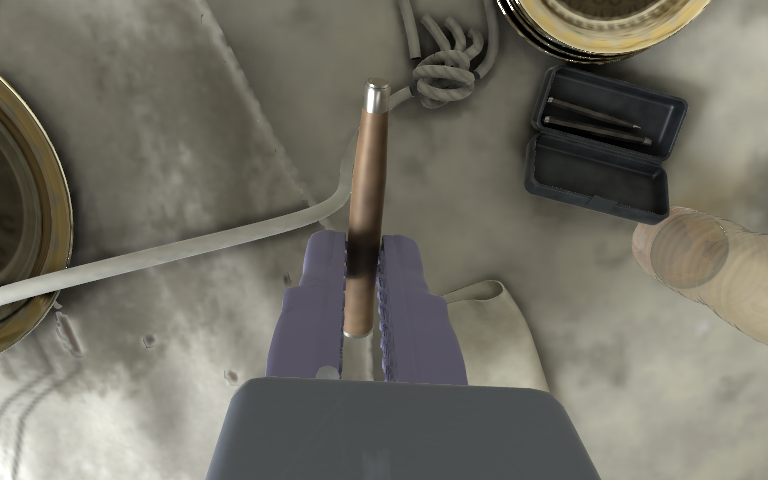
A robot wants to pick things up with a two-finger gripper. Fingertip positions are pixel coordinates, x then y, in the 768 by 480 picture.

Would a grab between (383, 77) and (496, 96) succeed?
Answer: Yes

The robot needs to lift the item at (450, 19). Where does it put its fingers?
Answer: [[430, 117], [447, 11]]

